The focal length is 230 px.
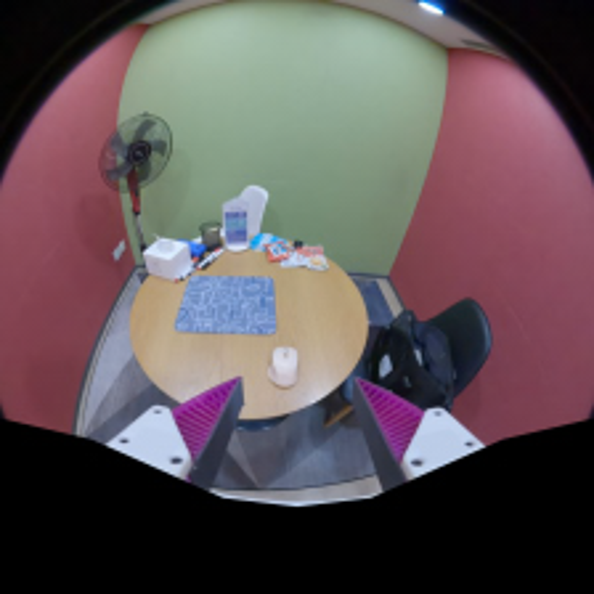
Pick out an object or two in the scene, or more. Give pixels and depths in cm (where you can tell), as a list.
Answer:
- blue patterned mat [226,308]: 68.3 cm
- black chair [470,335]: 73.3 cm
- white box [171,255]: 69.8 cm
- standing fan [136,155]: 77.3 cm
- round wooden table [332,340]: 65.6 cm
- tall pale container [250,216]

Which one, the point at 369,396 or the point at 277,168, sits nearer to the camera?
the point at 369,396

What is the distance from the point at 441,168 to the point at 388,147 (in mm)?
439

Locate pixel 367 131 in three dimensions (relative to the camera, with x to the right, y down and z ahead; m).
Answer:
(0.482, -1.140, 1.245)

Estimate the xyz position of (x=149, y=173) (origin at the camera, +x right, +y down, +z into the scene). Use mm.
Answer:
(-822, -682, 953)

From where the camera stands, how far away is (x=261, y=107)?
1.085m

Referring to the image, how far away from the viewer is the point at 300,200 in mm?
1601

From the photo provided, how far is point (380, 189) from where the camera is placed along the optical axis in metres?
1.577

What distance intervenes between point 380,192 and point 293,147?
0.751 meters

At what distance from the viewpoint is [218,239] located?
0.896 meters

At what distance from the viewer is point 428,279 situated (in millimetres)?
1593

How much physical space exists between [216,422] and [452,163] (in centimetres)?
185.7

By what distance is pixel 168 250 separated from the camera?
2.319 feet

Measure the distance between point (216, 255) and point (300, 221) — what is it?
101.8 cm

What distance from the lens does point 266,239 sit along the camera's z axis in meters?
1.011

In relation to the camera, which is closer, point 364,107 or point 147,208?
point 364,107

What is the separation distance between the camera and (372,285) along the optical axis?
6.955ft

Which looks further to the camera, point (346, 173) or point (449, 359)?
point (346, 173)
